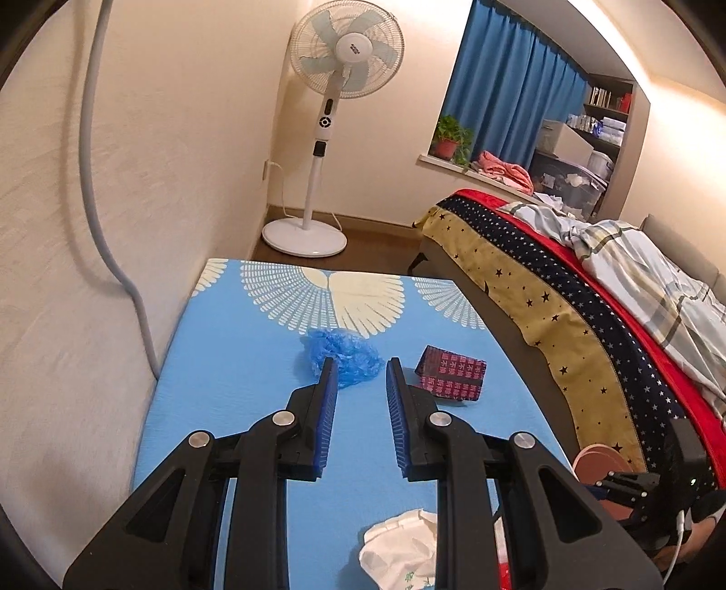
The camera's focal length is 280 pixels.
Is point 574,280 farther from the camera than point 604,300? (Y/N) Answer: Y
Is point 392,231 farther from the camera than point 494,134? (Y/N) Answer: N
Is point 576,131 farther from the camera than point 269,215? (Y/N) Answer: Y
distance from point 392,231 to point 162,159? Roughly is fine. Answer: About 5 feet
